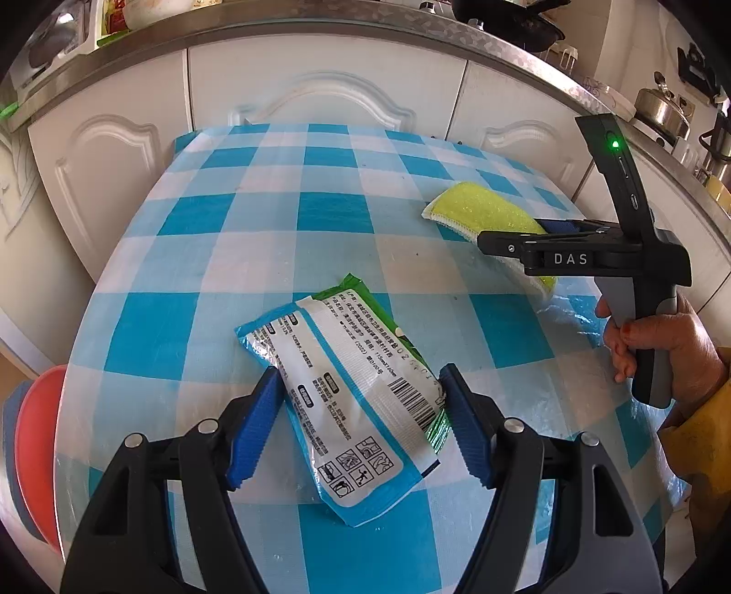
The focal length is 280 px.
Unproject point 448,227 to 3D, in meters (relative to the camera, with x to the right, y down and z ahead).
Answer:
(0.073, -0.060, 0.221)

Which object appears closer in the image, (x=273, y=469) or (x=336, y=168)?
(x=273, y=469)

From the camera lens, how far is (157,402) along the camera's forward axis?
103mm

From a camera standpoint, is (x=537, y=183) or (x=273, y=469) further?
(x=537, y=183)

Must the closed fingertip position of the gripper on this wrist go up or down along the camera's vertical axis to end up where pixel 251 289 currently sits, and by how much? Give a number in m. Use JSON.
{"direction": "up", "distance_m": 0.040}

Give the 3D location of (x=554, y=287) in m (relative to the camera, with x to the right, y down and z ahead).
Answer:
(0.158, -0.009, 0.190)

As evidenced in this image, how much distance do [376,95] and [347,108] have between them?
0.153 feet

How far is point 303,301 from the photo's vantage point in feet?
0.491

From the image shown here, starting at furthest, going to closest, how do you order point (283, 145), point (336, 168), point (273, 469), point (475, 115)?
1. point (475, 115)
2. point (283, 145)
3. point (336, 168)
4. point (273, 469)

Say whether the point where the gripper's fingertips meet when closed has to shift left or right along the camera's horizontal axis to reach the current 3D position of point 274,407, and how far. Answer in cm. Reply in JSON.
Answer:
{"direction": "left", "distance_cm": 3.4}

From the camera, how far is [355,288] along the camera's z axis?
0.490 ft

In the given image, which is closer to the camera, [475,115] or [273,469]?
[273,469]

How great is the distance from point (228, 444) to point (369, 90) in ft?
1.423

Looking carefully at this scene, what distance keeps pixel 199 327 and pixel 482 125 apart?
0.500 metres

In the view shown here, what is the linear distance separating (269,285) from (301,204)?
0.287ft

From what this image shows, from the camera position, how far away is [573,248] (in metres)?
0.123

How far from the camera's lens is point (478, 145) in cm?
41.6

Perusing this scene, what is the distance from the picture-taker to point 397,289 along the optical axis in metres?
0.171

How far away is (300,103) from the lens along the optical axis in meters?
0.325

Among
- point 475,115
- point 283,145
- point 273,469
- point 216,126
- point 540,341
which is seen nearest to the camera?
point 273,469

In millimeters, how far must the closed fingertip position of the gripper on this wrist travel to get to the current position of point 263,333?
51

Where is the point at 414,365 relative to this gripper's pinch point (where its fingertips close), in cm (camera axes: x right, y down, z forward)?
(2.3, -0.7, -1.7)

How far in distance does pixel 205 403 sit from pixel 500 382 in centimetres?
15.6

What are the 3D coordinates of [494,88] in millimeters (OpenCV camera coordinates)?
(218, -346, 325)

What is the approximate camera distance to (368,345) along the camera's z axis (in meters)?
0.121

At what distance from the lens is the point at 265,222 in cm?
19.3

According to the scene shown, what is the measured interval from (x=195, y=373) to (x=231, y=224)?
0.382ft
